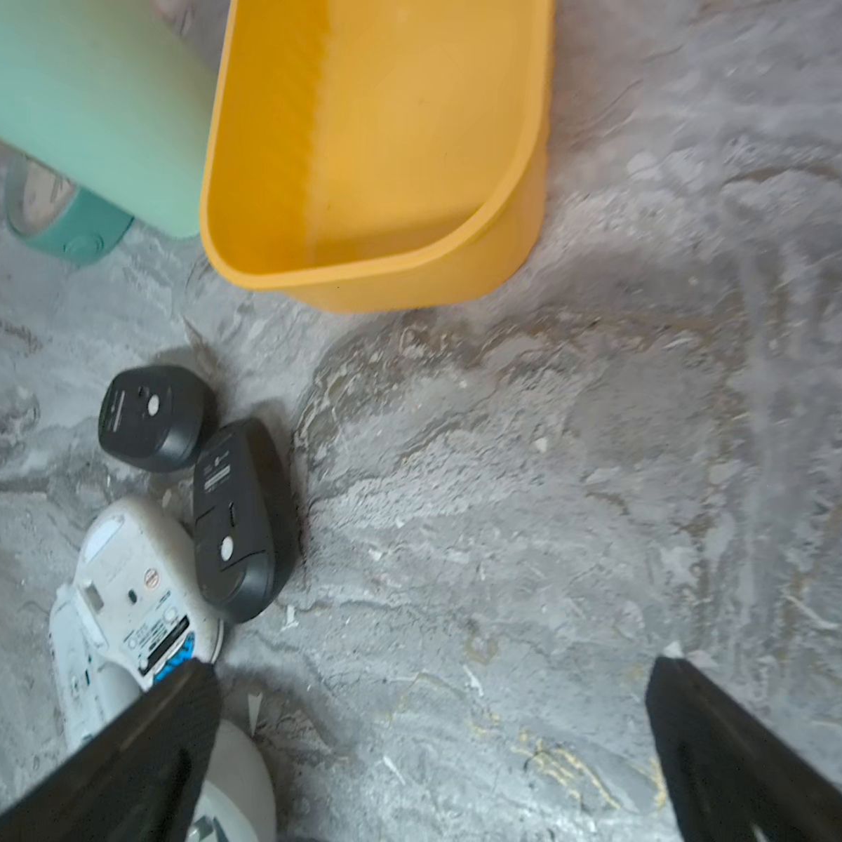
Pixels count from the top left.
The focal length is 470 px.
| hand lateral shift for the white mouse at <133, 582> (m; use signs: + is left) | 0.167 |
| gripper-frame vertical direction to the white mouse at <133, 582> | down |
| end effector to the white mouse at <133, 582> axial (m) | 0.128 |
